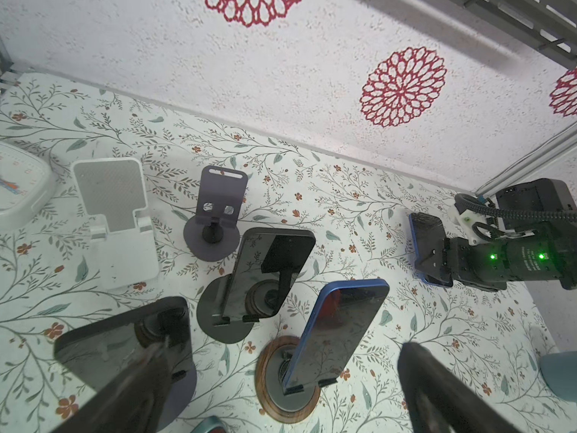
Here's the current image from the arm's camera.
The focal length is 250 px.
deeper object, the spot at 342,362 vs the held phone at 426,232: The held phone at 426,232
camera range to the black phone at 260,270: 25.1 centimeters
farther object (the dark phone at 116,342 | the spot at 22,199): The spot at 22,199
range the empty grey stand at 221,194 to the wood-rimmed stand at 272,396: 24.3 centimeters
the empty grey stand at 221,194 camera distance: 33.5 centimeters
